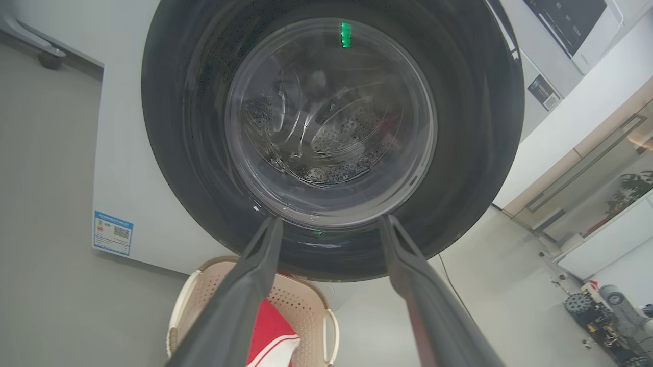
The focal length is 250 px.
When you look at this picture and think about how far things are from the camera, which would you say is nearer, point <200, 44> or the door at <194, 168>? Point <200, 44>.
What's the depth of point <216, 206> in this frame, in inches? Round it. Approx. 16 inches.
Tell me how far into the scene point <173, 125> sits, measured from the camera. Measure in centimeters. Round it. Approx. 32 centimeters.
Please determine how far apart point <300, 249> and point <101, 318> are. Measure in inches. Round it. Approx. 14 inches.
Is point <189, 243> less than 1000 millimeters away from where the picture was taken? Yes.
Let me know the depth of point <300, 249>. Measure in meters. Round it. Approx. 0.42 meters.
